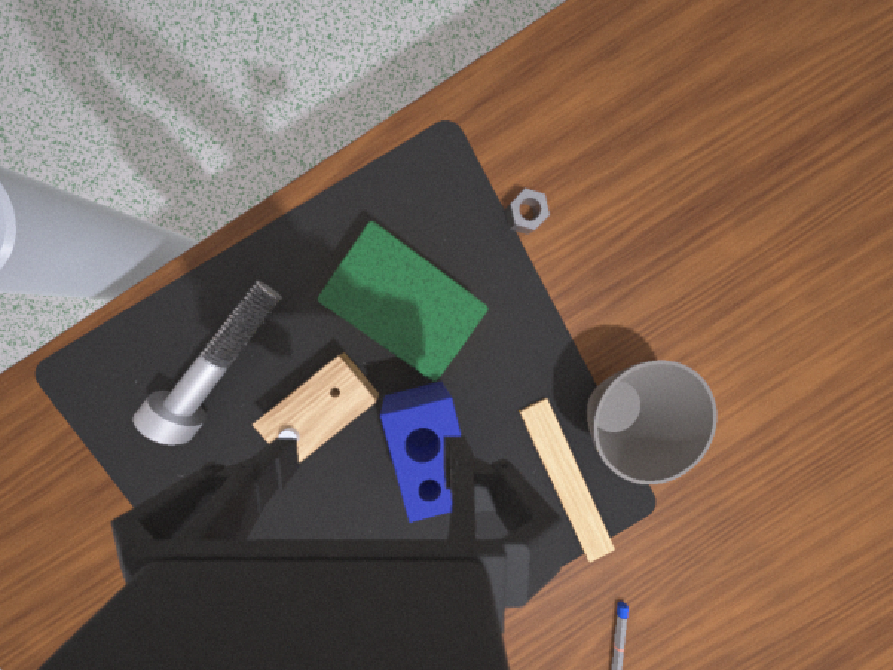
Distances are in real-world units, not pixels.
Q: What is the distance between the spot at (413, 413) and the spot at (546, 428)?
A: 123 mm
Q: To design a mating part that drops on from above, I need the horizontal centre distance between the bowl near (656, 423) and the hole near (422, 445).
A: 160 mm
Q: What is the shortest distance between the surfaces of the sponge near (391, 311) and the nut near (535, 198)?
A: 61 mm
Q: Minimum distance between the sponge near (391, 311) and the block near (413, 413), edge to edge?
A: 7 mm
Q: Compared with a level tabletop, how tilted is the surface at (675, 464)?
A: 71°
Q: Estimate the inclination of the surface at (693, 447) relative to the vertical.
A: 18°
